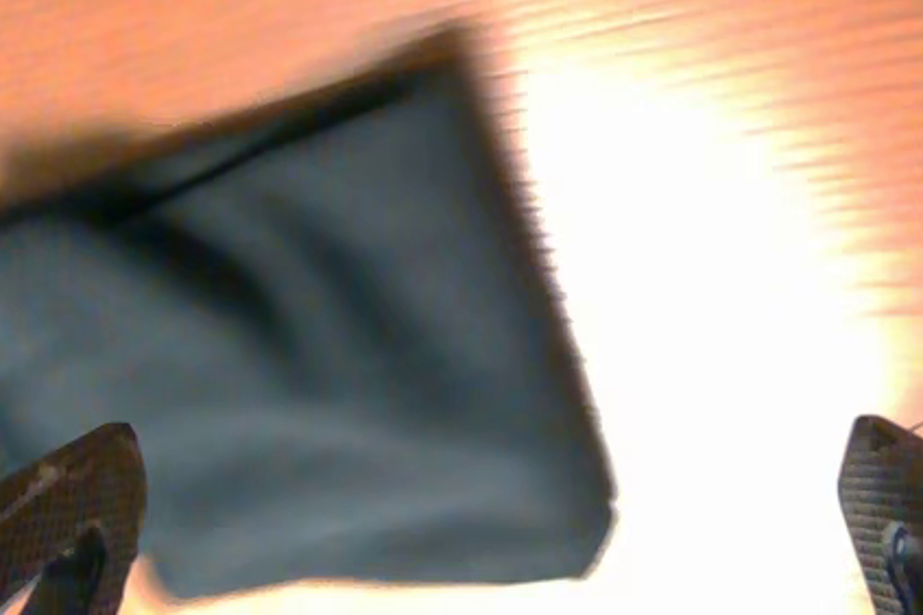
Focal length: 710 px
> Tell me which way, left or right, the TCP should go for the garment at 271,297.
left
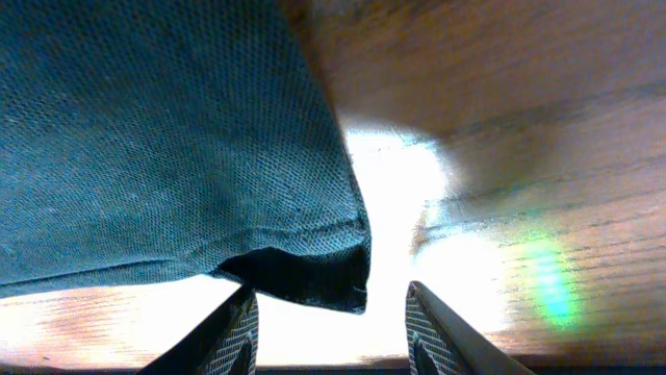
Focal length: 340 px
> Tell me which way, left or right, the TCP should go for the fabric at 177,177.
left
